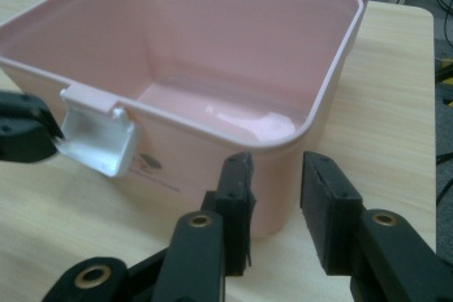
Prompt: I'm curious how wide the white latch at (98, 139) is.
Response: About 4.6 cm

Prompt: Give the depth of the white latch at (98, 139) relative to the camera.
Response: About 16.1 cm

